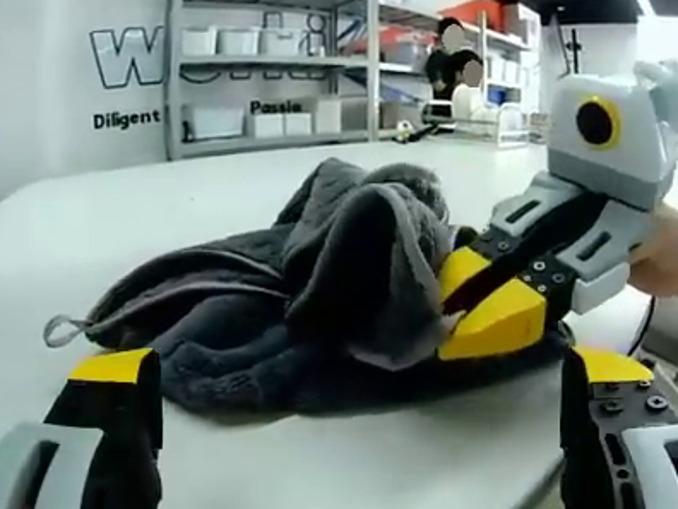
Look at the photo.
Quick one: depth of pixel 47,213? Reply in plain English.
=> Pixel 47,213 has a depth from the camera of 51.4 cm.
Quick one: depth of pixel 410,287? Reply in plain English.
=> Pixel 410,287 has a depth from the camera of 15.1 cm.
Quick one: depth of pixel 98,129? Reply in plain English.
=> Pixel 98,129 has a depth from the camera of 213.9 cm.
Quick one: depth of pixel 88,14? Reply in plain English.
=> Pixel 88,14 has a depth from the camera of 174.4 cm.
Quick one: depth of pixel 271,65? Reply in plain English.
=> Pixel 271,65 has a depth from the camera of 260.8 cm.
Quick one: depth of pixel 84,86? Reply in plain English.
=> Pixel 84,86 has a depth from the camera of 195.9 cm.
